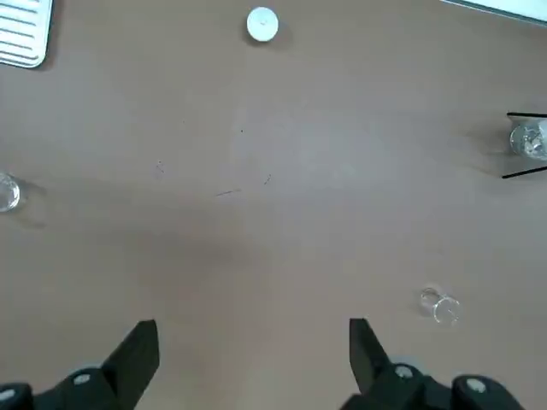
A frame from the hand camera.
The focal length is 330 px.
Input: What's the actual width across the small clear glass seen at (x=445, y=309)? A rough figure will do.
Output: Approx. 2 inches.
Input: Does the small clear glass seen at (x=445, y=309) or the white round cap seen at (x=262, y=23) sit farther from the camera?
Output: The small clear glass.
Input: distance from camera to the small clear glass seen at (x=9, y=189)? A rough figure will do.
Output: Approx. 23 inches.
